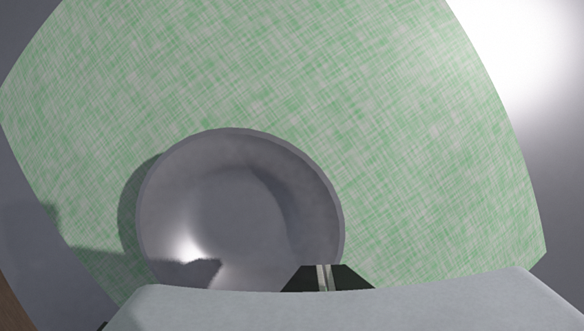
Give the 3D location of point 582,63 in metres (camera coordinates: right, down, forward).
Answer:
(0.285, -0.100, 0.163)

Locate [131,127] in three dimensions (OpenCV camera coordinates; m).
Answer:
(-0.103, -0.025, 0.163)

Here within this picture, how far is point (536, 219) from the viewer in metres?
0.19

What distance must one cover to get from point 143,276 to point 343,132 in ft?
0.57

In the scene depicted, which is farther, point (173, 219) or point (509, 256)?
point (509, 256)

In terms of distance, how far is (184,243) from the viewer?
0.17 meters

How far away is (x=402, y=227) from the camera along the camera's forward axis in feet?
0.59

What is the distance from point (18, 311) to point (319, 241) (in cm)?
237.8

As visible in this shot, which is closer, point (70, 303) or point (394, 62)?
point (394, 62)

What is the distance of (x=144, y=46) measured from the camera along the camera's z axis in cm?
15.4

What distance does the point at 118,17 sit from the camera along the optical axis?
149 millimetres

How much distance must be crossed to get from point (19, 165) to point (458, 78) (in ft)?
1.14

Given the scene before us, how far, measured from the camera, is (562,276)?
20.5 centimetres

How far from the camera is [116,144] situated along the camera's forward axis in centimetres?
16.5

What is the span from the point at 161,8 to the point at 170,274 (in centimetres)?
16.6

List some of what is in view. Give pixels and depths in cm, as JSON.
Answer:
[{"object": "bowl", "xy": [237, 212], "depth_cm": 17.1}]

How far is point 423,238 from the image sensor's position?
183 millimetres

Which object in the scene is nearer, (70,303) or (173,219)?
(173,219)
